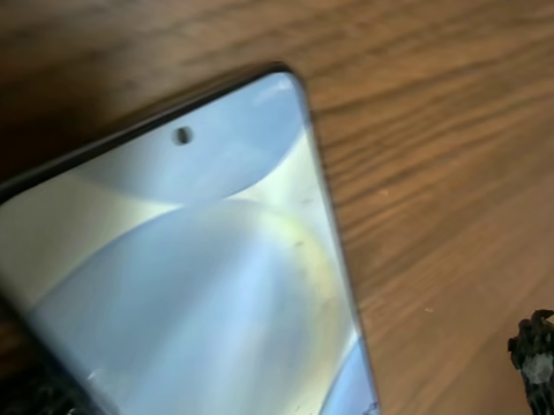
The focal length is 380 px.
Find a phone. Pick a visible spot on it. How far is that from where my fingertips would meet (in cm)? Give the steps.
Where the fingertips would meet: at (311, 340), depth ≈ 9.5 cm
Phone: at (156, 251), depth ≈ 8.9 cm
Ahead = object depth - fingertip depth = 8.9 - 9.5 = -0.6 cm
Right of the fingertips ≈ -3.7 cm
Down from the fingertips ≈ -2.3 cm
Total distance = √(ahead² + right² + down²) = √((-0.6)² + (-3.7)² + (-2.3)²) = 4.4 cm
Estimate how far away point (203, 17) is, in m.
0.085
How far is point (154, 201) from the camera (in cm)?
8.6
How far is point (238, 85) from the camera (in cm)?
9.3
